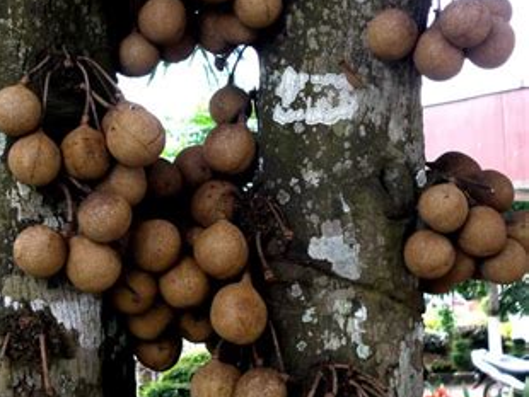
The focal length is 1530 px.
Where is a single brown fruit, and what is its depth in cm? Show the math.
Pixel: (239, 312)
Edge pixels: (241, 345), (243, 276)
Size in the image = √((243 − 241)² + (345 − 276)²) = 69 px
Real size ≈ 6.5 cm
Depth = focal length × real size / size in the image = 1530 × 6.5 / 69 = 144.1 cm
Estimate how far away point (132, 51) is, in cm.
158.0
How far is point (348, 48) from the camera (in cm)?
150.3
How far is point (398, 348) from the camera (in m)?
1.47
